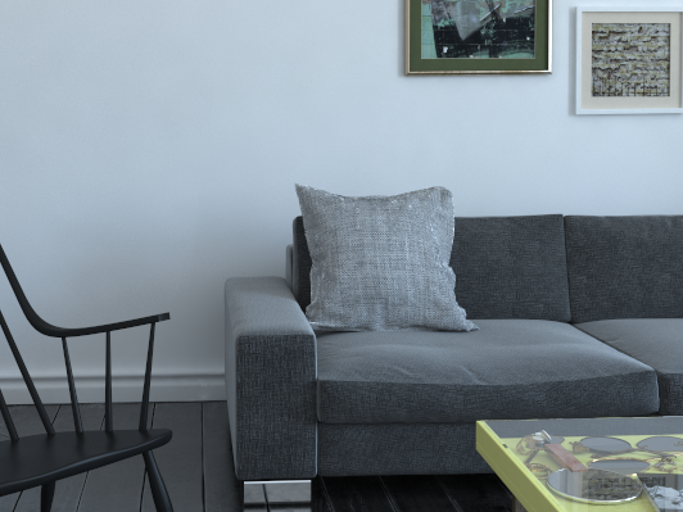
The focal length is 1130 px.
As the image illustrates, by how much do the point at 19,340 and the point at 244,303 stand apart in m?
1.10

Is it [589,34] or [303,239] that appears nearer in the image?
[303,239]

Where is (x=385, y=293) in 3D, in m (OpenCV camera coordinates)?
(0.14, 0.11, 3.58)

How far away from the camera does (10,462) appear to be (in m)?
2.35

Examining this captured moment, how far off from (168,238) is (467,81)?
49.9 inches

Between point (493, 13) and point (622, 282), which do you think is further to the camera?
point (493, 13)

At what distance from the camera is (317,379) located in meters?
3.15

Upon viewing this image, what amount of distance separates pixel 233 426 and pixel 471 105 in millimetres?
1640

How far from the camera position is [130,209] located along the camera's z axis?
416 cm

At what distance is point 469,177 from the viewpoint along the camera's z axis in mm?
4311

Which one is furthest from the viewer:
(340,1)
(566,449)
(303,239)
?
(566,449)

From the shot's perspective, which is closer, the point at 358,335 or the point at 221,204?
the point at 358,335

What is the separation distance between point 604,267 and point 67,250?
1.92 m

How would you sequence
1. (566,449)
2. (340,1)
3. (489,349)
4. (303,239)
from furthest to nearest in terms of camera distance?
(566,449) → (340,1) → (303,239) → (489,349)

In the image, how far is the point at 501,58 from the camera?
425 cm

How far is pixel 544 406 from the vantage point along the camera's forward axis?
10.5ft

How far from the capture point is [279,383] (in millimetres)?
3128

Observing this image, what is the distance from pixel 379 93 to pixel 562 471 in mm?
7442

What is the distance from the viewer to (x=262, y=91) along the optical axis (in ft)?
13.7

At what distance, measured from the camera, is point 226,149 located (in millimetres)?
4174

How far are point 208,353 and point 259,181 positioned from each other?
674 mm

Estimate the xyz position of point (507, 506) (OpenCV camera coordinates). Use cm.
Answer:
(45, 68, 322)

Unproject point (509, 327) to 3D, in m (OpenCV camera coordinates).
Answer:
(0.53, 0.23, 3.70)
